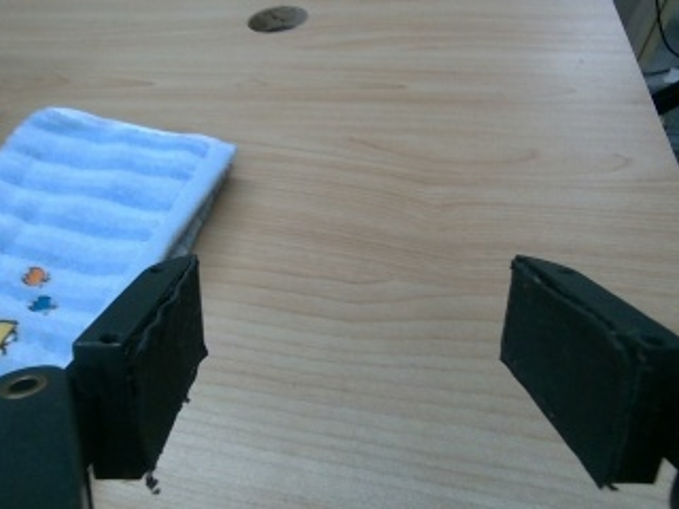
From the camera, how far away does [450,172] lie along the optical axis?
0.771ft

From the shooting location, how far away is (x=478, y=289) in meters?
0.188

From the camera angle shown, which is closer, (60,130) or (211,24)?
(60,130)

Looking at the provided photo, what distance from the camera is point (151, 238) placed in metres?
0.189

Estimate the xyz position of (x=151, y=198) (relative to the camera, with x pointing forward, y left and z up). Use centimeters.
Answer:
(20.6, 8.6, 2.6)

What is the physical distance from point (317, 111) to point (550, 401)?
0.757ft

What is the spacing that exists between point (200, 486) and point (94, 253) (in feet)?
0.350

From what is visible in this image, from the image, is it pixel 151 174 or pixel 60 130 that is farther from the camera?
pixel 60 130

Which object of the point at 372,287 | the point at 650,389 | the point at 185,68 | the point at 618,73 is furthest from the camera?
the point at 185,68

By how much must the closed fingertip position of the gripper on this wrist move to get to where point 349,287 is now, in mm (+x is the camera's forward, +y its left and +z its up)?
(80, -1, -7)

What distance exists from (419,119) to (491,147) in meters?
0.045

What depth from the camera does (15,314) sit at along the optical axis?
17.4cm

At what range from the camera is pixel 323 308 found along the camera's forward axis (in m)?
0.187

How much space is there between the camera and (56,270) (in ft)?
0.615

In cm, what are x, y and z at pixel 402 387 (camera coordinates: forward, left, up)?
(16.4, -2.2, -4.7)

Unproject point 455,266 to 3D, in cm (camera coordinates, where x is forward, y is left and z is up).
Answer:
(19.7, -4.8, -0.5)

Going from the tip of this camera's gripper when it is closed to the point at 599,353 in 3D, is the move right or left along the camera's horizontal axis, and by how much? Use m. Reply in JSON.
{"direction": "right", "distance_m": 0.037}

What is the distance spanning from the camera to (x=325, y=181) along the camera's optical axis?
0.777 ft

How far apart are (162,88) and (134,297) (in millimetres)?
281

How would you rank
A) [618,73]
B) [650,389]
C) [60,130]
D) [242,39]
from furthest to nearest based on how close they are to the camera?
[242,39] → [618,73] → [60,130] → [650,389]

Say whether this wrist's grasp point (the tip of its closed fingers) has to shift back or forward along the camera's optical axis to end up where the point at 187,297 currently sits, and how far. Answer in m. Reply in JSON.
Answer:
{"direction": "back", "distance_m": 0.026}

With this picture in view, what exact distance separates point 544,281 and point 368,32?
1.002 feet

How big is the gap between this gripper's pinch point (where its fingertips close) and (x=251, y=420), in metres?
0.077

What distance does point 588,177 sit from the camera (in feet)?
0.742

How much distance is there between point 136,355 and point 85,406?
1.0 cm

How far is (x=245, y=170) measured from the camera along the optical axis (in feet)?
0.812

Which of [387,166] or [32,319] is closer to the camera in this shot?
[32,319]
